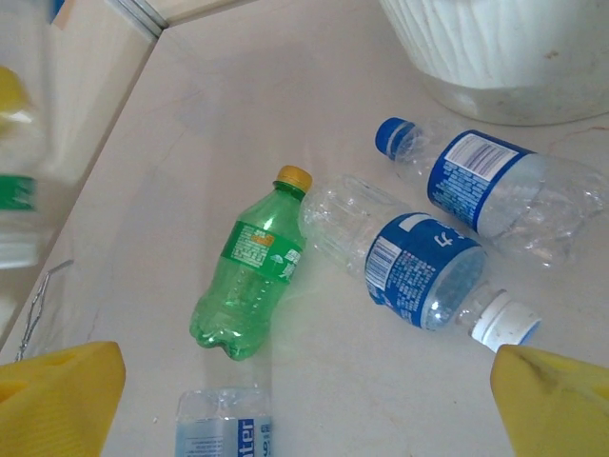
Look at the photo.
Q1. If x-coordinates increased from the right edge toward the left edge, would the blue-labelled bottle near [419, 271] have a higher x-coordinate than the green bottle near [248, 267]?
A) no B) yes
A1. A) no

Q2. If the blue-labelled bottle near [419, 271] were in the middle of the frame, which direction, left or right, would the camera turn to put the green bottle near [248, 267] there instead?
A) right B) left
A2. B) left

